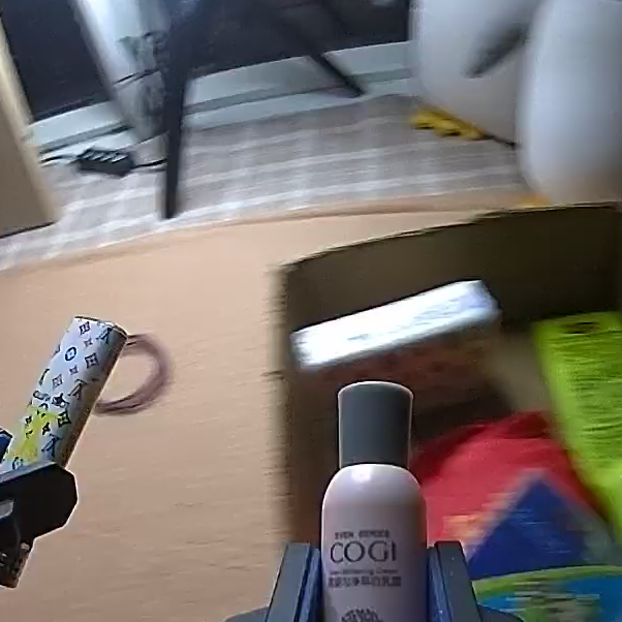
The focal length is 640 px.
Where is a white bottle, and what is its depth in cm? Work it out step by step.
Location: (376, 503)
Opposite edges: (324, 567), (426, 568)
Size in pixels = sqrt((426 - 324)^2 + (568 - 567)^2) = 102 px
True size: about 1.8 cm
Depth = focal length * true size / size in pixels = 640 * 1.8 / 102 = 11.3 cm
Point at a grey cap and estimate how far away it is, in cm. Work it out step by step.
Location: (376, 410)
Opposite edges: (375, 381), (375, 463)
Size in pixels = 463 - 381 = 82 px
True size: about 1.6 cm
Depth = focal length * true size / size in pixels = 640 * 1.6 / 82 = 12.5 cm
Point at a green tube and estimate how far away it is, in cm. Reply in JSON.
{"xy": [612, 405], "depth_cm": 24.4}
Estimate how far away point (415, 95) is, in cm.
47.7
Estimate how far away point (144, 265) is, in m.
0.395
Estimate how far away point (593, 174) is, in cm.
28.7
